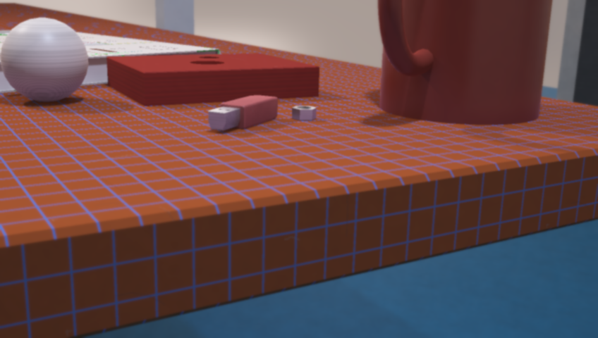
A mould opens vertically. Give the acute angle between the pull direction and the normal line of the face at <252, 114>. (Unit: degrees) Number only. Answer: 90
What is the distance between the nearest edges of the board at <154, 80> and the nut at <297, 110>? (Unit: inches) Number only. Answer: 2.0
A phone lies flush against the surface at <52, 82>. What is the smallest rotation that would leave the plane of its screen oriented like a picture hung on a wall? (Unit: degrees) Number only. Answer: 26
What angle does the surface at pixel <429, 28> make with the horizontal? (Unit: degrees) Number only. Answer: 90
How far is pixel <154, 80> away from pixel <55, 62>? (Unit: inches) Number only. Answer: 1.8
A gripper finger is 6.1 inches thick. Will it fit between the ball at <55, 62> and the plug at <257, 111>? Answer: nope
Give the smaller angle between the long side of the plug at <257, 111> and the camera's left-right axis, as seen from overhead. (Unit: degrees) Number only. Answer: 65
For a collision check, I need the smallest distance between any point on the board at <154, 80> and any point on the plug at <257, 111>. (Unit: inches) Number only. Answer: 1.6
